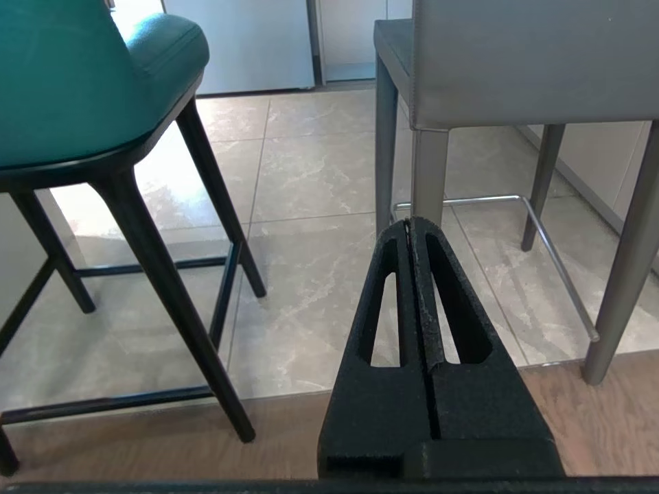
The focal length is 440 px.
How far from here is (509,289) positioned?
3.400ft

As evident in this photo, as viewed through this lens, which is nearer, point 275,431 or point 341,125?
point 275,431

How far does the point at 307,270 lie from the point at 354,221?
24.7 cm

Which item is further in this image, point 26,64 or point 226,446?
point 226,446

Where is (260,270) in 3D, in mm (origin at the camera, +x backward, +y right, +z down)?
(-1172, -177, 61)

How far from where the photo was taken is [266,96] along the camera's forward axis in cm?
219.6

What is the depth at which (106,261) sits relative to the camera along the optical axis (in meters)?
1.25

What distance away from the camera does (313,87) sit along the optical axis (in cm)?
223.2

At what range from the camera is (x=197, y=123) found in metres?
0.78

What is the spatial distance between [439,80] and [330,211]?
88.9 centimetres

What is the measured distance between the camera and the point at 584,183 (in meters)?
1.24

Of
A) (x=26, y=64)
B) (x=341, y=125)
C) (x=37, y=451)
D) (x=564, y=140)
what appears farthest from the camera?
(x=341, y=125)

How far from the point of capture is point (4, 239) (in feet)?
3.59

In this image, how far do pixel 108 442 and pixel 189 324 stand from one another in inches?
13.85

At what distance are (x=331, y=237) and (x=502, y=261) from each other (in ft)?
1.56

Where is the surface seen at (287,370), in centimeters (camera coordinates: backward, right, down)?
(-91.5, -8.3, 25.3)

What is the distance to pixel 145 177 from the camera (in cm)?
162.4

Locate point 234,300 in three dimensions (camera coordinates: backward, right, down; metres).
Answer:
(-1.091, -0.227, 0.128)

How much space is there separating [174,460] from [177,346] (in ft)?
0.86

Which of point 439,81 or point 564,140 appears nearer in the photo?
point 439,81

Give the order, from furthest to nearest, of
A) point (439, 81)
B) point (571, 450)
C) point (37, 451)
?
point (37, 451) → point (571, 450) → point (439, 81)

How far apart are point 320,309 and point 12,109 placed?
727 millimetres

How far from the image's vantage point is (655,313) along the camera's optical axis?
3.059 ft
